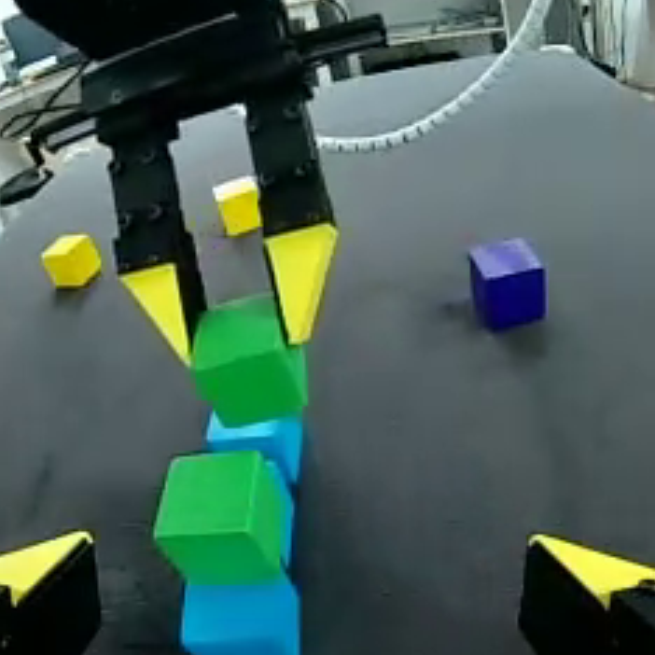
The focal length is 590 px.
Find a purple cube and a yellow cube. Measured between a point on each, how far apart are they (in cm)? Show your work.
Purple cube: pixel (508, 267), depth ≈ 26.6 cm
Yellow cube: pixel (71, 258), depth ≈ 41.5 cm
Difference across the image ≈ 27.2 cm
Depth difference = 41.5 - 26.6 = 14.9 cm
Straight-line distance = √(difference across the image² + depth difference²) = √(27.2² + 14.9²) = 31.0 cm
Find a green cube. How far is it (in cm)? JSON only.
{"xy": [219, 519], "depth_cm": 16.0}
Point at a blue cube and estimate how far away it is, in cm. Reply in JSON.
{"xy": [239, 625], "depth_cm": 16.1}
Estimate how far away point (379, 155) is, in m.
0.48
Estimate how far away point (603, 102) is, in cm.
48.8
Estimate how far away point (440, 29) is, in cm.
242.6
